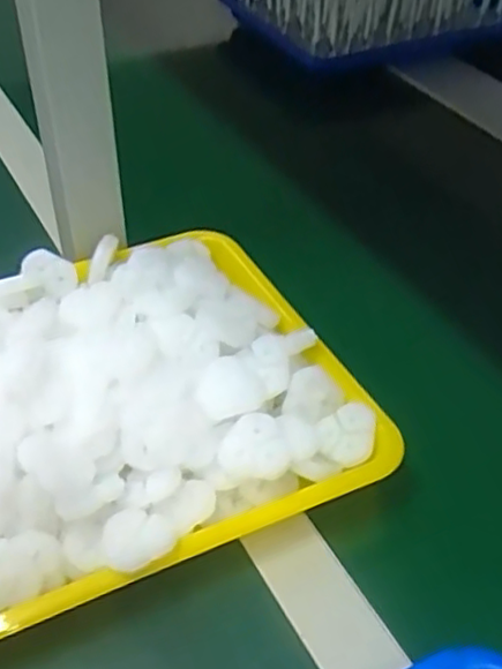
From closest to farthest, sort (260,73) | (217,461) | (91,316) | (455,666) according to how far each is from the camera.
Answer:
(455,666)
(217,461)
(91,316)
(260,73)

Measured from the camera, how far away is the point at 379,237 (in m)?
1.045

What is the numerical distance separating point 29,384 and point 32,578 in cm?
9.8

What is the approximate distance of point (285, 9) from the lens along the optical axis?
2.942ft

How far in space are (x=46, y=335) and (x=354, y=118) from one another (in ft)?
1.995

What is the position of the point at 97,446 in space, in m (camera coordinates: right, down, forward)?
(-0.079, 0.058, 0.388)

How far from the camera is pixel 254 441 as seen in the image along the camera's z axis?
1.289 ft

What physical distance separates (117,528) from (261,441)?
86 mm

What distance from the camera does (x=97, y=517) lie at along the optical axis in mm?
368

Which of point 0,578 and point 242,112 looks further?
point 242,112

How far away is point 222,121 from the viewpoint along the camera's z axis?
0.982 m

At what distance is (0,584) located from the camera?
0.349 meters

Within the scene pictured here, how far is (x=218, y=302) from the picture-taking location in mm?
464

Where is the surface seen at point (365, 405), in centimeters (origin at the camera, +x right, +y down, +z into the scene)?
(6.4, 4.0, 43.0)

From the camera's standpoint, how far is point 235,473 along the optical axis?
390mm

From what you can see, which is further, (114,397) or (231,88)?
(231,88)

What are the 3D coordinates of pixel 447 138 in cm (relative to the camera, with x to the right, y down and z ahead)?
(22.6, -22.4, 90.1)

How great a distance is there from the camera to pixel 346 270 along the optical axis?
1079 millimetres

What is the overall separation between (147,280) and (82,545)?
17.1cm

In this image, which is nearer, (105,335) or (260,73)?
(105,335)

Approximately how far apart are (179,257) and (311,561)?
0.212m

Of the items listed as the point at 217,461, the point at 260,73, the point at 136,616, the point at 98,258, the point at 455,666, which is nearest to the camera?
the point at 455,666

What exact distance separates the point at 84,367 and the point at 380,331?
76.2 cm
